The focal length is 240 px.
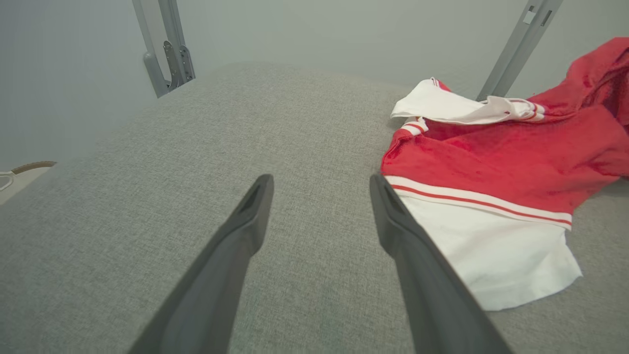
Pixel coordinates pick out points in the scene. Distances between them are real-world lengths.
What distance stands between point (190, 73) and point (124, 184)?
739mm

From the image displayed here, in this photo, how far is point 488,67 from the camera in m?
0.616

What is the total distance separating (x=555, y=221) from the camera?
18.8 cm

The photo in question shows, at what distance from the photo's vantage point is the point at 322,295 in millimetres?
151

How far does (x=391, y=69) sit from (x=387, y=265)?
2.083 ft

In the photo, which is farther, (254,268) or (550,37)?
(550,37)

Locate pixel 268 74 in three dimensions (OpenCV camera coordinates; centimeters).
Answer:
(-7.0, -14.6, 36.4)

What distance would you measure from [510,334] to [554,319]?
3.5 cm

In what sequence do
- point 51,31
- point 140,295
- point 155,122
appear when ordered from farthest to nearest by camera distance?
point 51,31 → point 155,122 → point 140,295

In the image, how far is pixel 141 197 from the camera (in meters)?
0.188

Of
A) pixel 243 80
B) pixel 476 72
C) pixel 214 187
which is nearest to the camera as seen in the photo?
pixel 214 187

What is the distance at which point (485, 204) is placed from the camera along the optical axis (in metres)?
0.196

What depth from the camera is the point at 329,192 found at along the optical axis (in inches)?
8.03

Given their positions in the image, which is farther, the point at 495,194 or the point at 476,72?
the point at 476,72

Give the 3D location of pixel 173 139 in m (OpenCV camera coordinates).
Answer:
(-0.141, -0.031, 0.240)

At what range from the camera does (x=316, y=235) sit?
0.176 metres

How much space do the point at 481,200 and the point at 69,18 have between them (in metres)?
0.782

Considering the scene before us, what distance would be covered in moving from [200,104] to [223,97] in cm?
3.0

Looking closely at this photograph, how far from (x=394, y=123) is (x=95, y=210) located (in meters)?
0.298

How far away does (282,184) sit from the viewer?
8.14 inches

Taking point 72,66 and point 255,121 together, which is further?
point 72,66

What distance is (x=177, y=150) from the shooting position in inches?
9.00

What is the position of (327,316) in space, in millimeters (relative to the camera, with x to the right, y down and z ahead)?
(8, 88, 143)
